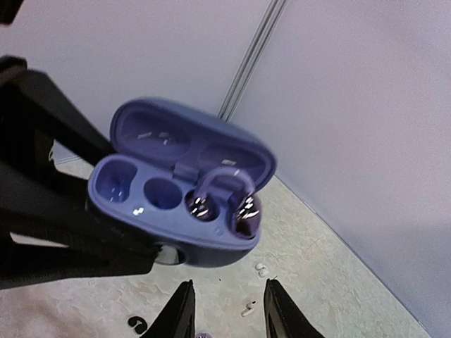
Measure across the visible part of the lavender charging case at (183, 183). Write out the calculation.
Physical size ≈ 4.5 cm
Endpoints: (160, 245), (210, 115)
Size in pixels = √((210 − 160)² + (245 − 115)²) = 139 px
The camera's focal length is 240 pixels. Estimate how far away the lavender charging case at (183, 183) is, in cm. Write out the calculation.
Distance = focal length × physical size ÷ size in pixels = 240 × 4.5 ÷ 139 = 7.8 cm
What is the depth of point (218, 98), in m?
0.708
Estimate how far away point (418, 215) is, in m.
0.429
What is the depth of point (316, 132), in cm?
57.8
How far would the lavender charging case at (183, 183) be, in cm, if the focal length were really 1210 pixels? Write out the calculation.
Distance = focal length × physical size ÷ size in pixels = 1210 × 4.5 ÷ 139 = 39.2 cm
